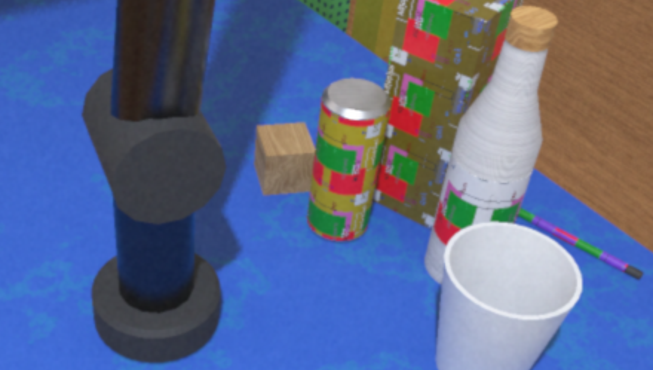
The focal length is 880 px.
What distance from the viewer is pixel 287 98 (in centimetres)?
90.1

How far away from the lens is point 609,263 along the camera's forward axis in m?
0.756

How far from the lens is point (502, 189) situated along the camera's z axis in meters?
0.647

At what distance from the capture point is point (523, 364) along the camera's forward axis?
1.986 ft

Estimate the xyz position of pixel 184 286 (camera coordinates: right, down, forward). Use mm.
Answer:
(-101, 72, 615)

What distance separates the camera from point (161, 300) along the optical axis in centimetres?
60.8

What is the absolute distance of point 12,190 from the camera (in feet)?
2.456

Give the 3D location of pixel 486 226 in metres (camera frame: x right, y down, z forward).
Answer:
(0.111, 0.029, 0.625)

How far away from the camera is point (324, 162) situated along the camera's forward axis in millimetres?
696

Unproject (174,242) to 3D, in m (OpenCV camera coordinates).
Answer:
(-0.102, 0.039, 0.578)

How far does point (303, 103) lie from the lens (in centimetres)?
89.8

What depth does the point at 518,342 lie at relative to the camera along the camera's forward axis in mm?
579
